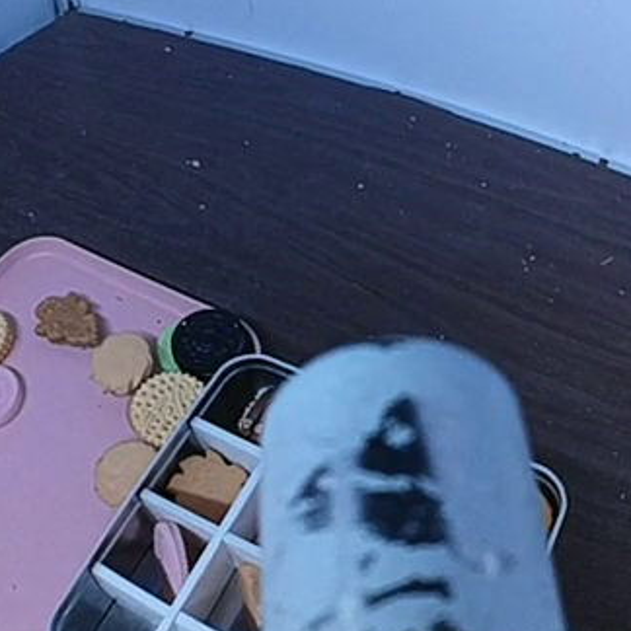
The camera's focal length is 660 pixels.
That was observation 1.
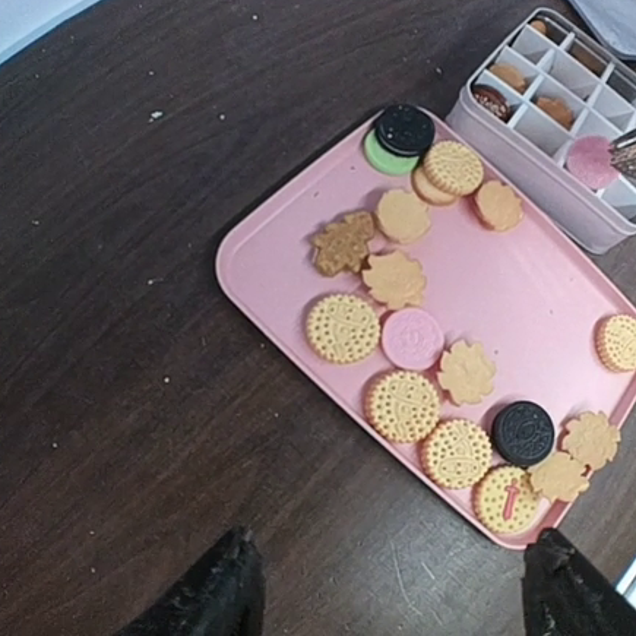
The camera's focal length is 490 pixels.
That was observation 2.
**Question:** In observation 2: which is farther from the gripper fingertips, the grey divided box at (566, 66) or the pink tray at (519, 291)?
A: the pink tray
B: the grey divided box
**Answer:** B

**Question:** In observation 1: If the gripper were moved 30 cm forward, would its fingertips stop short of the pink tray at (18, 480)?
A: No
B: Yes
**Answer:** A

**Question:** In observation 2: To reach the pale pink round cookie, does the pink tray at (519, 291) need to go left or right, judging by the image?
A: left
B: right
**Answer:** A

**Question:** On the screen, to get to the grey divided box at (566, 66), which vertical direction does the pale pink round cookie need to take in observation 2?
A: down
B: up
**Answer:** B

